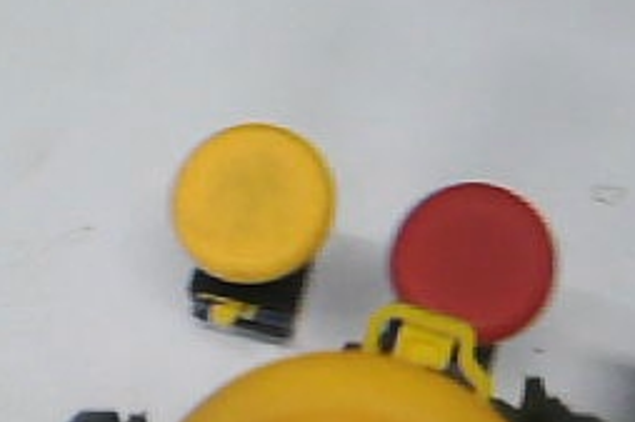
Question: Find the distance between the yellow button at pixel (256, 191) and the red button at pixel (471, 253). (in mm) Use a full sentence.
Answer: distance from the yellow button at pixel (256, 191) to the red button at pixel (471, 253) is roughly 51 mm

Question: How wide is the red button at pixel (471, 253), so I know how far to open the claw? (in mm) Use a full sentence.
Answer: The breadth of the red button at pixel (471, 253) is about 36 mm.

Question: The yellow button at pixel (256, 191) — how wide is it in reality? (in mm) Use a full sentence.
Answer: The breadth of the yellow button at pixel (256, 191) is about 37 mm.

